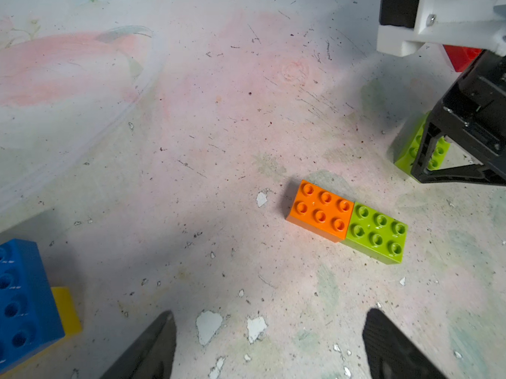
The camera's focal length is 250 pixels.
[request] Does the lime-green studded plastic brick at (x=376, y=233) measure under 2 cm across? Reply YES or NO.
[reply] NO.
[request] Without touching the camera, which way should the lime-green studded plastic brick at (x=376, y=233) be moved sideways so that it's centred horizontally in the frame?
[reply] Left.
[request] Is a finger opening of 2.4 cm too small for the orange brick at (x=321, y=212)? Reply YES or NO.
[reply] YES.
